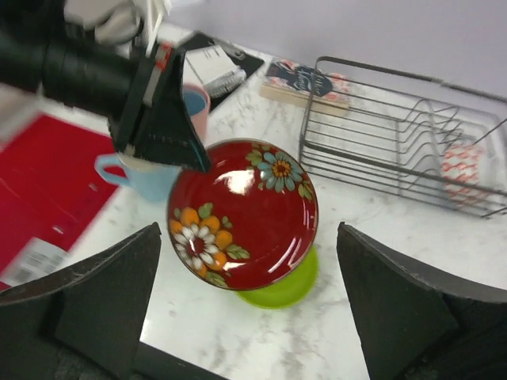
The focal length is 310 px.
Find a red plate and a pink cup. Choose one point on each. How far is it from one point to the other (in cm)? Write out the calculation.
Red plate: pixel (246, 214), depth: about 33.7 cm
Pink cup: pixel (199, 101), depth: about 51.9 cm
Gap in the image plane: about 19.4 cm
Depth gap = 51.9 - 33.7 = 18.2 cm
Total distance = sqrt(gap in the image plane^2 + depth gap^2) = sqrt(19.4^2 + 18.2^2) = 26.6 cm
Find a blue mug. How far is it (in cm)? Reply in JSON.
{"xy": [146, 176], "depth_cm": 44.3}
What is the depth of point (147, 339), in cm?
41.5
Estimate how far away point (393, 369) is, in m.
0.09
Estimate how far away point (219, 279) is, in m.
0.32
